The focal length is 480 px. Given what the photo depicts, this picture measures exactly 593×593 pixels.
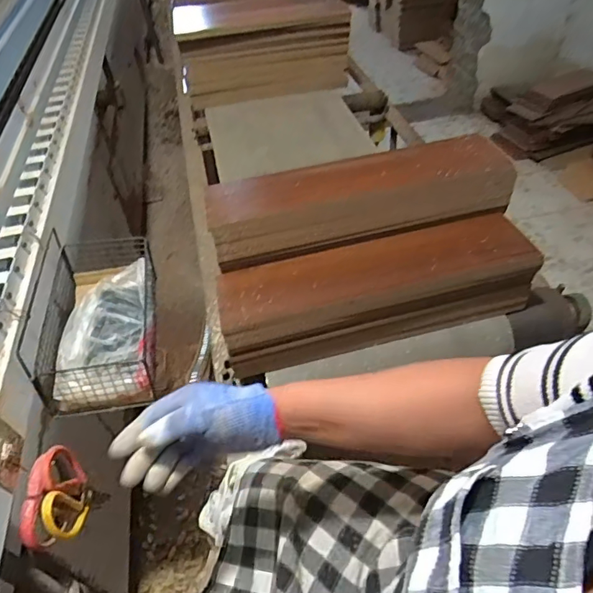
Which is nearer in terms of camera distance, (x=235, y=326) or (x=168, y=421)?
(x=168, y=421)

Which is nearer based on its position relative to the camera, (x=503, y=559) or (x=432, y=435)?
(x=503, y=559)

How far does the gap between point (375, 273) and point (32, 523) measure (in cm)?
52.6

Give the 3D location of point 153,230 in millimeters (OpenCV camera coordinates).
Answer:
(-682, -316, 2301)

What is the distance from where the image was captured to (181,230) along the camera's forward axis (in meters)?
2.32

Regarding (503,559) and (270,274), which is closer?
(503,559)

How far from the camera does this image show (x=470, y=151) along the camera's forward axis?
2.525ft

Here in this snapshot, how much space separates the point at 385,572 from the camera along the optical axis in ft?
1.71

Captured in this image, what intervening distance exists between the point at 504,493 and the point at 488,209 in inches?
23.20

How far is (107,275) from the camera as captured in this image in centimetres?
79.6

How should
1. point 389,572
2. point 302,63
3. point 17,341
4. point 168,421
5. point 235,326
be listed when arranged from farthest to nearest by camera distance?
point 302,63, point 235,326, point 17,341, point 389,572, point 168,421

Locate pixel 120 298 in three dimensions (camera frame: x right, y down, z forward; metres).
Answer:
(-0.275, 0.002, 0.755)

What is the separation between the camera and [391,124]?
62.91 inches

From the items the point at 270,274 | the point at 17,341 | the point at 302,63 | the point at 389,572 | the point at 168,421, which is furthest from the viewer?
the point at 302,63

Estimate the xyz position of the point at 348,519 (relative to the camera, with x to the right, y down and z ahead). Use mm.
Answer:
(62, 266, 572)

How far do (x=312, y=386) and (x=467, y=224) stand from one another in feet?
1.54

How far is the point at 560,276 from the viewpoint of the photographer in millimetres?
2002

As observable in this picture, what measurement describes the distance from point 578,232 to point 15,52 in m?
2.19

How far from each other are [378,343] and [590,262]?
5.657 ft

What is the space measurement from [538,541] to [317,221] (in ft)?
1.78

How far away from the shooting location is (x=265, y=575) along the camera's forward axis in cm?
58.7

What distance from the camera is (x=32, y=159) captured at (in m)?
0.81

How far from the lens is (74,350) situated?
67.3 cm
